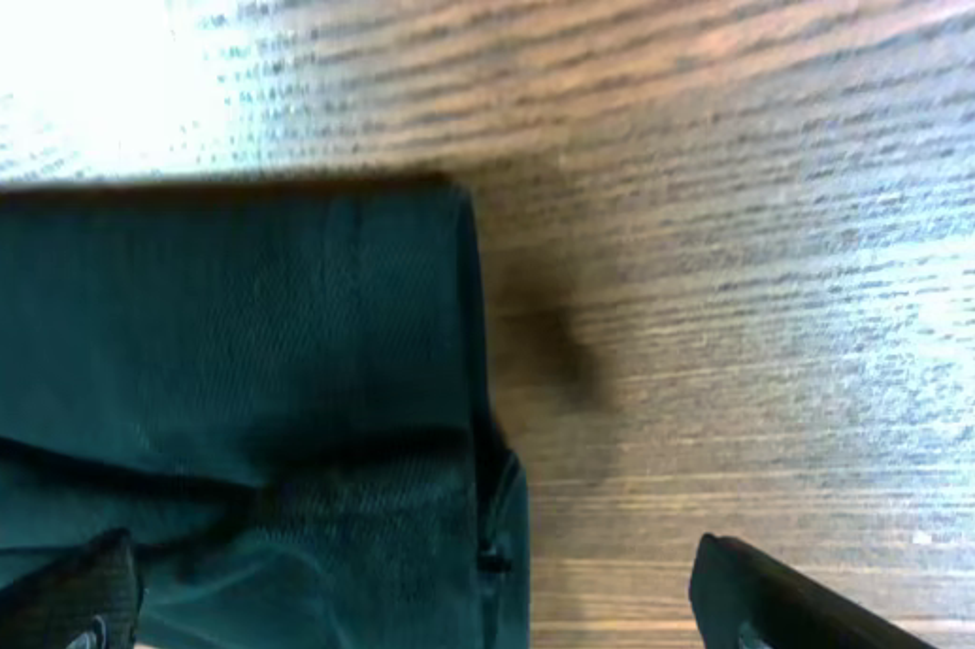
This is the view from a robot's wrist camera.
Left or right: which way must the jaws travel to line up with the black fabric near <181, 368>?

left

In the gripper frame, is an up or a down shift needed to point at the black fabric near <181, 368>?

up

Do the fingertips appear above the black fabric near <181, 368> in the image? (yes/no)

no

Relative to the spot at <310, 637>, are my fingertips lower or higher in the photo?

higher

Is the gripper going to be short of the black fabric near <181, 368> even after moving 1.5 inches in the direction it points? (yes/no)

no

